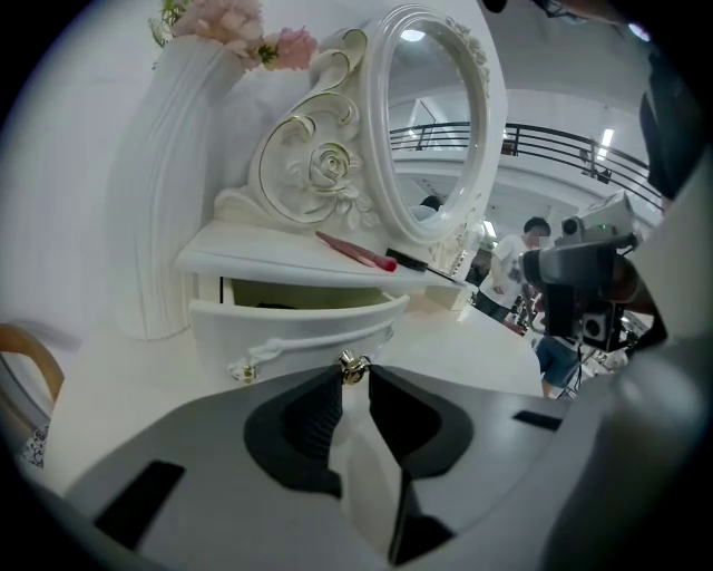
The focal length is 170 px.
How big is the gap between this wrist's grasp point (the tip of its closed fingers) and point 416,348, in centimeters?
16.7

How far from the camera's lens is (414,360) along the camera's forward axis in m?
0.217

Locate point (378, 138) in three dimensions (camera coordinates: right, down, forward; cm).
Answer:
(3.7, -21.5, 20.1)

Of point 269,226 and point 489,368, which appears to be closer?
point 269,226

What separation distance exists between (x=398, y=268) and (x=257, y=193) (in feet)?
0.694

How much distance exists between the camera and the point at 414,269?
29.8 centimetres

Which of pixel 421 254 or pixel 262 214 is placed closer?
pixel 262 214

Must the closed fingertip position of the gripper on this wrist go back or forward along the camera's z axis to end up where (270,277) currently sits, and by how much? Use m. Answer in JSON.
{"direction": "back", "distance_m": 0.019}

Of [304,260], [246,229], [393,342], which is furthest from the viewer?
[393,342]

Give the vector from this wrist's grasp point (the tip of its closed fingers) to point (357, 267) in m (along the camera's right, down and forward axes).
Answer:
(-0.004, -0.070, 0.045)

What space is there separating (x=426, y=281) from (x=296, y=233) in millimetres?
204

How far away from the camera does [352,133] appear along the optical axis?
0.619ft

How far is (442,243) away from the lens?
479 millimetres

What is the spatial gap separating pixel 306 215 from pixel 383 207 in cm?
13.9

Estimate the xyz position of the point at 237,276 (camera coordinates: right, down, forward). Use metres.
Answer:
(-0.063, -0.005, 0.082)

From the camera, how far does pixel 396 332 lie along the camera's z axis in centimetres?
26.3

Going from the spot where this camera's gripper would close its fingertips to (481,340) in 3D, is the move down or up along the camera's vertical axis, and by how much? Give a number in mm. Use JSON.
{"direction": "down", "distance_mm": 85}

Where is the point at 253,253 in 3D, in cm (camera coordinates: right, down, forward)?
(-6.2, -2.0, 9.6)

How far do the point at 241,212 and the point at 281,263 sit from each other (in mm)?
132

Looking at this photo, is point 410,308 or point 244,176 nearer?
point 244,176

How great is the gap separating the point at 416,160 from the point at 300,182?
13.283 ft

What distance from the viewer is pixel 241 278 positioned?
84mm

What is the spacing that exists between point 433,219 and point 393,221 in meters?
0.227

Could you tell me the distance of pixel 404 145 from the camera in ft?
10.950

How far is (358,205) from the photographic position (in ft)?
0.841

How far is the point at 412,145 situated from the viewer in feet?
10.535

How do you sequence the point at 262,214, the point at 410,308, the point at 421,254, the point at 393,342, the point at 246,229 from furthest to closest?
the point at 421,254, the point at 410,308, the point at 393,342, the point at 262,214, the point at 246,229
